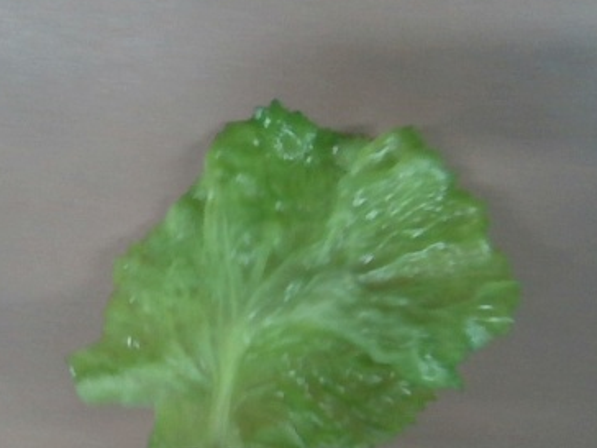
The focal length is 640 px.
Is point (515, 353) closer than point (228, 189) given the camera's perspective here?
No

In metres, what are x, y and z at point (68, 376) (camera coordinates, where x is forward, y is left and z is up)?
(0.240, 0.091, -0.060)

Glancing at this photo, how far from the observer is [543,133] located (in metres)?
0.22

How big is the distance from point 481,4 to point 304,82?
5.9 centimetres

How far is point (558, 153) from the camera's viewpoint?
0.713 ft

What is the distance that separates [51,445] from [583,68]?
0.784 ft

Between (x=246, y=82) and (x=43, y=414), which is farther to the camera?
(x=43, y=414)

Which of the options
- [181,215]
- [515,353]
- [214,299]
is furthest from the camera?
[515,353]

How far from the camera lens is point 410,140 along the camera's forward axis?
21.3cm

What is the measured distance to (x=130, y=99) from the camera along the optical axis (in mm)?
212

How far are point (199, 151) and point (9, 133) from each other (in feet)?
0.22

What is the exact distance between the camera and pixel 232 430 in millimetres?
166

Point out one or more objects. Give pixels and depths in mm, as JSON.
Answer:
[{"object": "leaf", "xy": [310, 297], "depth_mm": 190}]

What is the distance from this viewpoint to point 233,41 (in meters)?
0.21

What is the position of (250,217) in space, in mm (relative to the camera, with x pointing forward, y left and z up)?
(194, 15, 2)

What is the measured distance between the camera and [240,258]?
18.9cm

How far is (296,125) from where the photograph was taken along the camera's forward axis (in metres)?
0.21

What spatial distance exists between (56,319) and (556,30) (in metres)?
0.20
